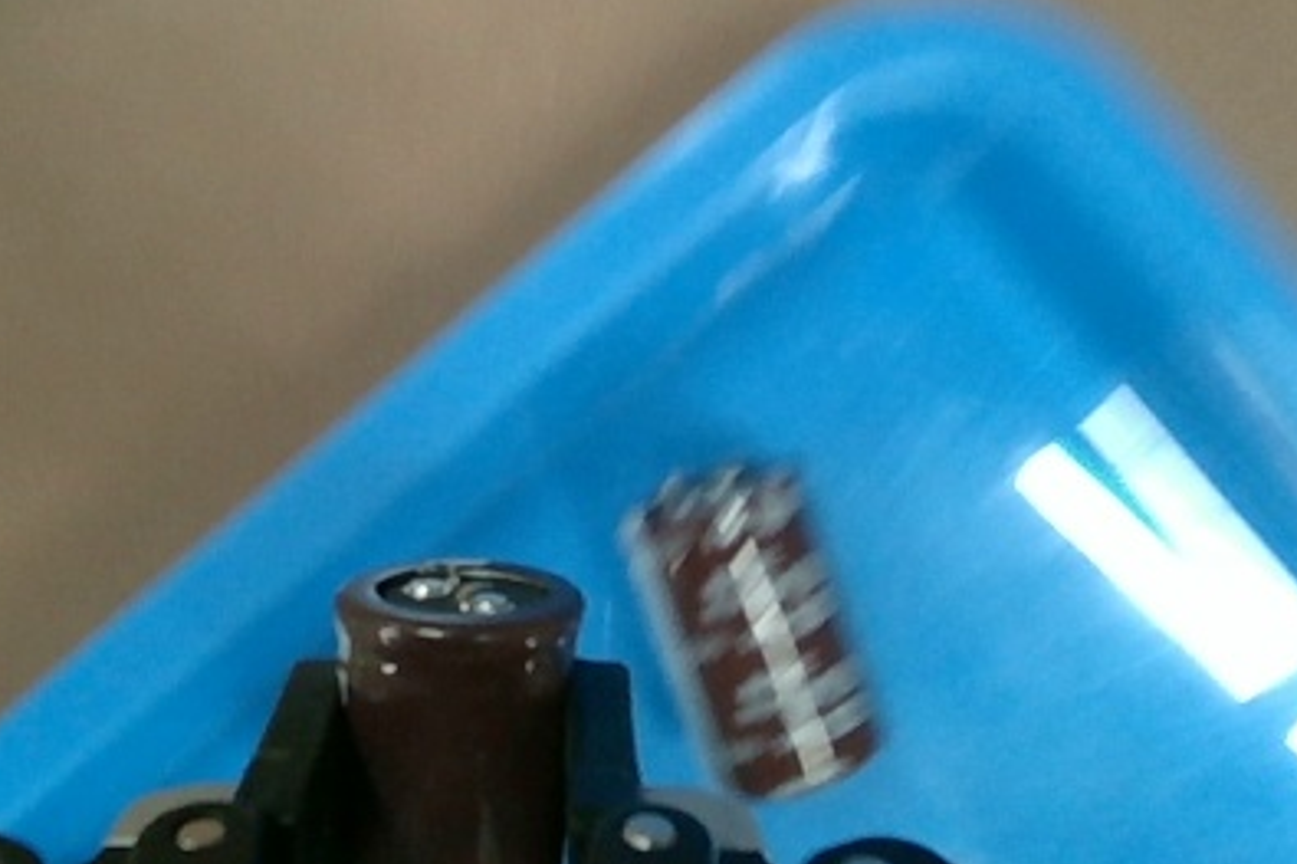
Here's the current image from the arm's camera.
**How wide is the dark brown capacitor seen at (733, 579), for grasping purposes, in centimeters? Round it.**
I'd put it at 3 cm.

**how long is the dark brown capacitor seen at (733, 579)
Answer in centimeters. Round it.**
It's about 5 cm long.

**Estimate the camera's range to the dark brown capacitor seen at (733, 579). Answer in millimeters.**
Its depth is about 191 mm.

